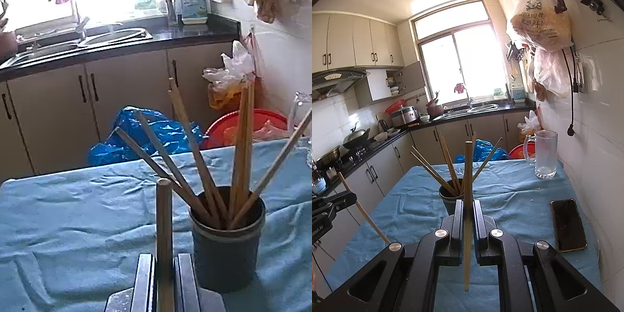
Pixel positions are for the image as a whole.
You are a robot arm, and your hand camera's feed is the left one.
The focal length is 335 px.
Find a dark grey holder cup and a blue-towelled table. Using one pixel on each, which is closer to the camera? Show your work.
Dark grey holder cup: at (226, 250), depth: about 33.4 cm
Blue-towelled table: at (60, 250), depth: about 45.7 cm
Comparison: 33.4 < 45.7
Closer: dark grey holder cup
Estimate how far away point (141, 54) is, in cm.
139.9
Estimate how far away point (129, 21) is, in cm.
178.2
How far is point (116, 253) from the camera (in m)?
0.448
